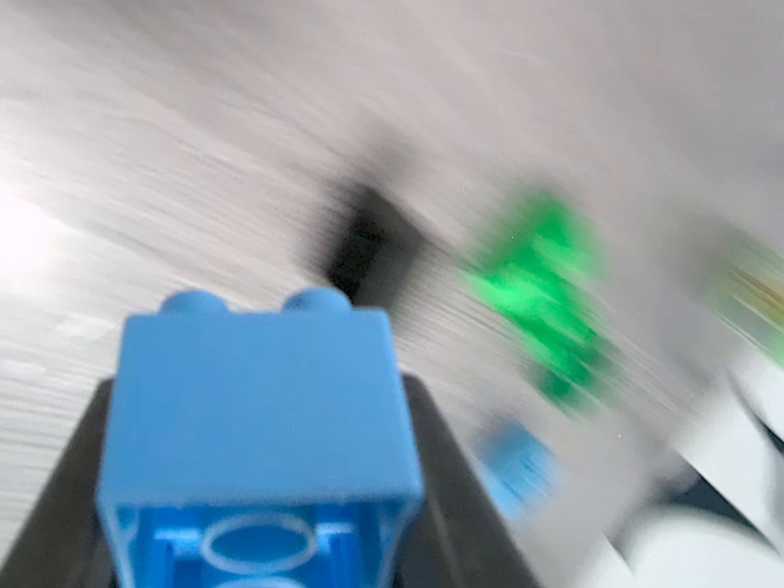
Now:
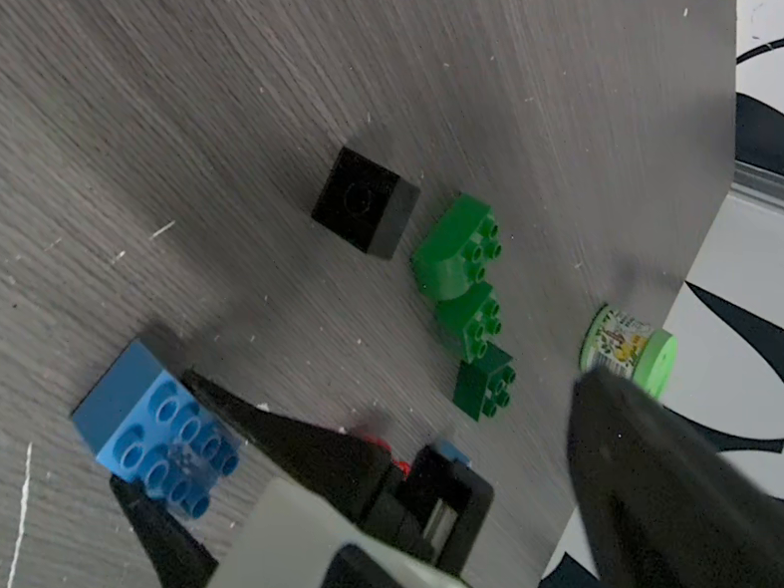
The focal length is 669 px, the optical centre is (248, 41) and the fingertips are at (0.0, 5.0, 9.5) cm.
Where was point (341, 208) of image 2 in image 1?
[343, 269]
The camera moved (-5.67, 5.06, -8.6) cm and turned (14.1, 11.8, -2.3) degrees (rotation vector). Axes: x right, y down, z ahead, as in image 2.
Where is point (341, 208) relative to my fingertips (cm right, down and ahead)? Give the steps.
In image 1: (343, 269)
Lens distortion: small
Corrected for the turn = (343, 269) rotated by (-14.1, -11.8, 2.3) degrees = (193, 473)
Parallax in y = 473 - 208 = 265 px
Pixels from centre = 473 - 41 = 432 px
Depth = (focal length · move down - pixels from centre · move ahead) / parallax = (669 · 5.06 - 432 · (-8.6)) / 265 = (3385.14 - (-3715.2)) / 265 = 7100.34 / 265 = 26.8 cm
Right of the camera ≈ 3.7 cm
Down from the camera ≈ 6.3 cm
From the fingertips = (right, down, depth) - fingertips = (3.7, 6.3, 26.8) - (0.0, 5.0, 9.5) = (3.7, 1.3, 17.3) cm
Between the fingers? no
